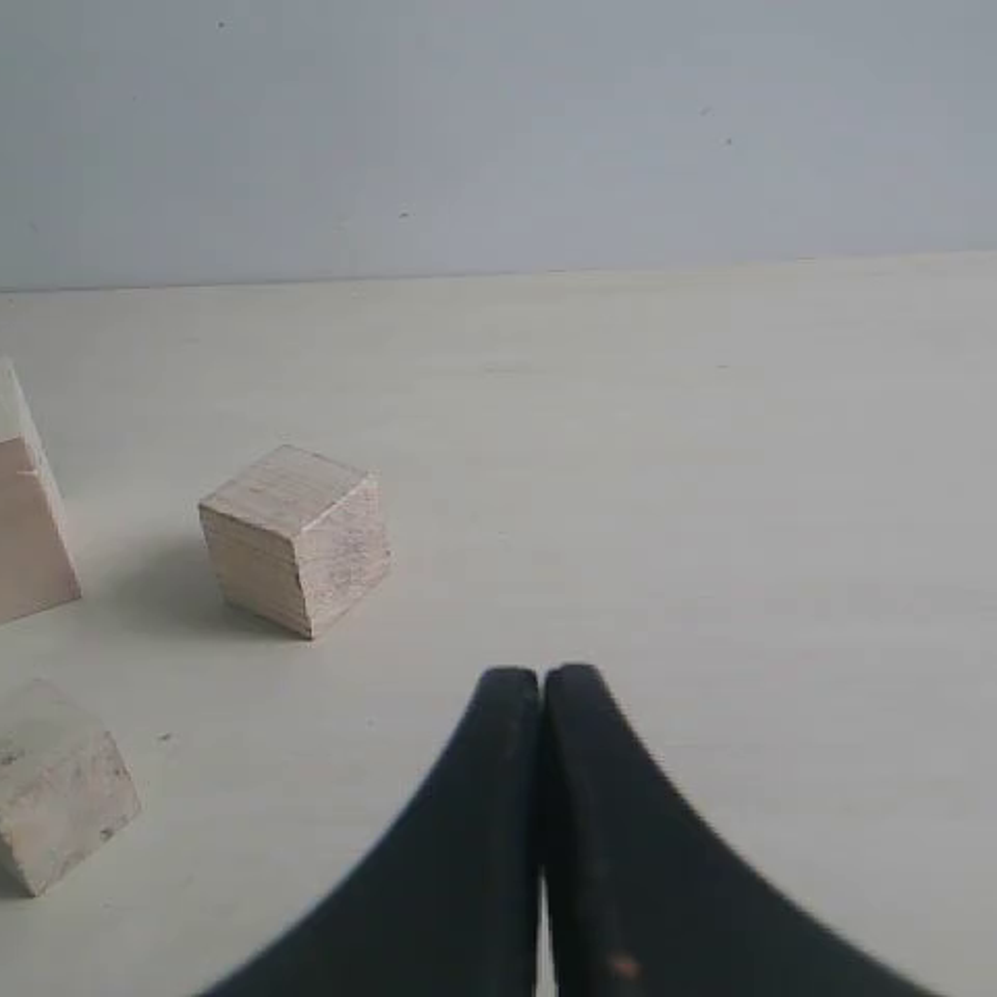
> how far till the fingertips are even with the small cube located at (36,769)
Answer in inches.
6.1 in
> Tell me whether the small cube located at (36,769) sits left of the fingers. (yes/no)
yes
